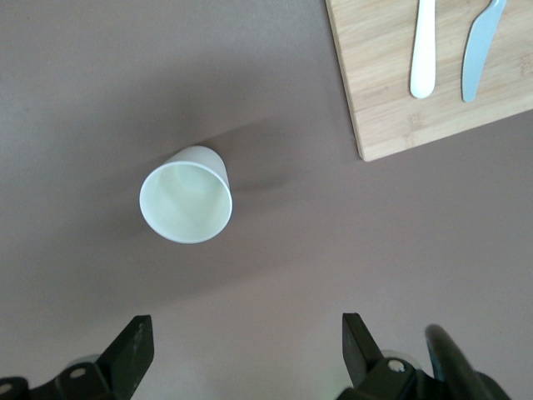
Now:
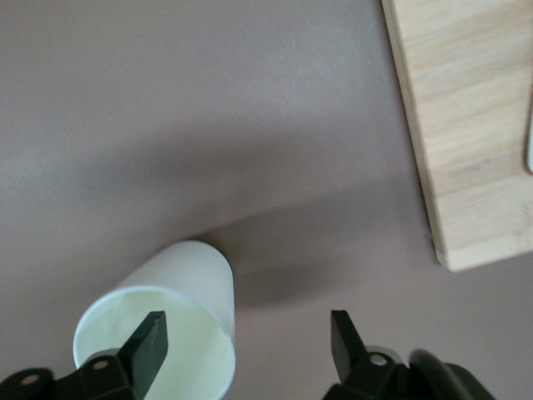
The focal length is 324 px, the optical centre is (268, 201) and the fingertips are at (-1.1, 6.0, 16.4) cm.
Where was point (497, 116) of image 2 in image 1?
[392, 57]
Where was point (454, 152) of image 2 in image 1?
[366, 82]
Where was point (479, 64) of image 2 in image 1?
[380, 23]
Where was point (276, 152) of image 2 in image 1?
[251, 81]
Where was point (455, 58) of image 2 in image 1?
[366, 19]
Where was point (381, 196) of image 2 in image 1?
[322, 111]
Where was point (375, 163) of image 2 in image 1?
[318, 89]
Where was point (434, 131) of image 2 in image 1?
[353, 68]
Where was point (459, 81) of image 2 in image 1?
[368, 34]
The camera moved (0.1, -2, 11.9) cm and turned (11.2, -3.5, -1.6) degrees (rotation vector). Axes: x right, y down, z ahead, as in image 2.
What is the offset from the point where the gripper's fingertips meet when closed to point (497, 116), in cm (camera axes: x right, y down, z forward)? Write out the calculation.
Match in image 1: (392, 57)
Lens distortion: small
Corrected for the turn = (392, 57) rotated by (-11.2, 3.5, 1.6) degrees = (410, 129)
Disparity in x = 410 - 497 = -87 px
Pixels from centre = 410 - 268 = 142 px
Depth = (focal length × move right - pixels from centre × move ahead) / disparity = (324 × 0.1 - 142 × 11.9) / (-87) = (32.4 - 1689.8) / (-87) = -1657.4 / (-87) = 19.1 cm
Right of the camera ≈ 13.7 cm
Down from the camera ≈ -5.1 cm
Offset = (right, down, depth) - fingertips = (13.7, -5.1, 19.1) - (-1.1, 6.0, 16.4) = (14.8, -11.1, 2.7) cm
Would closing now pinch that exact spot? no
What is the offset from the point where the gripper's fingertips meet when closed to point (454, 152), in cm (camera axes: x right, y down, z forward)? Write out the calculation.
Match in image 1: (366, 82)
Lens distortion: small
Corrected for the turn = (366, 82) rotated by (-11.2, 3.5, 1.6) degrees = (385, 151)
Disparity in x = 385 - 454 = -69 px
Pixels from centre = 385 - 268 = 117 px
Depth = (focal length × move right - pixels from centre × move ahead) / disparity = (324 × 0.1 - 117 × 11.9) / (-69) = (32.4 - 1392.3) / (-69) = -1359.9 / (-69) = 19.7 cm
Right of the camera ≈ 11.5 cm
Down from the camera ≈ -3.0 cm
Offset = (right, down, depth) - fingertips = (11.5, -3.0, 19.7) - (-1.1, 6.0, 16.4) = (12.6, -9.0, 3.3) cm
Would closing now pinch that exact spot? no
